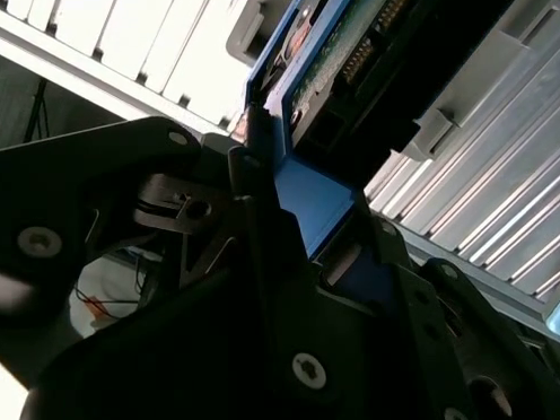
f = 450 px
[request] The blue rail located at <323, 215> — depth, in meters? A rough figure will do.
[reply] 0.13 m
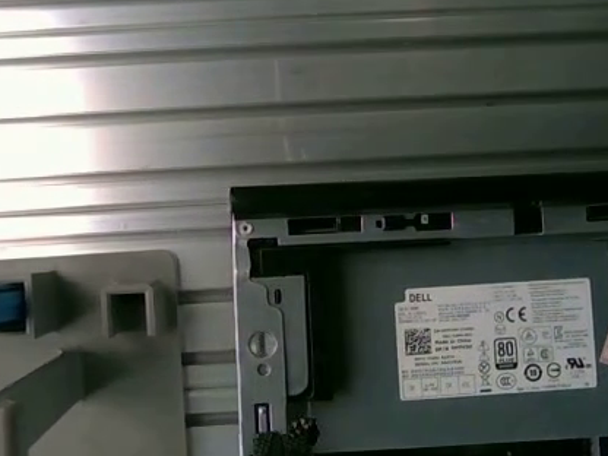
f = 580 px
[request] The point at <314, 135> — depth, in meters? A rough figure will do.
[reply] 0.38 m
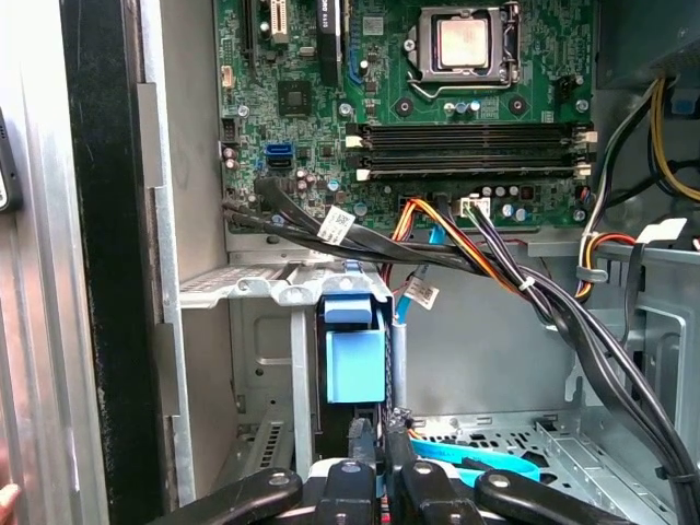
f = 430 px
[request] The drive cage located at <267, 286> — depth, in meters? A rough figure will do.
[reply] 0.15 m
